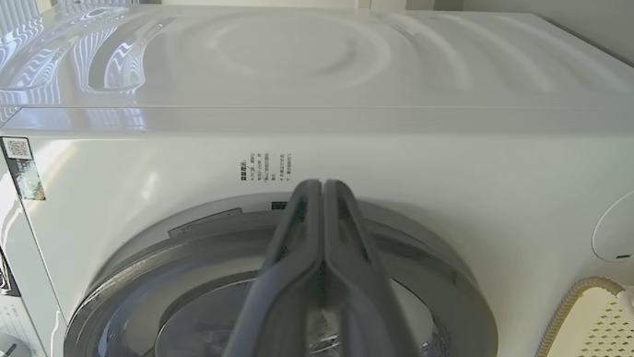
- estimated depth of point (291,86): 453 millimetres
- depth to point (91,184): 403 millimetres
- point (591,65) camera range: 514 millimetres
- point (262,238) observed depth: 393 millimetres
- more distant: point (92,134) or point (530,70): point (530,70)
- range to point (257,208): 433 millimetres
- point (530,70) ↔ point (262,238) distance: 351 millimetres
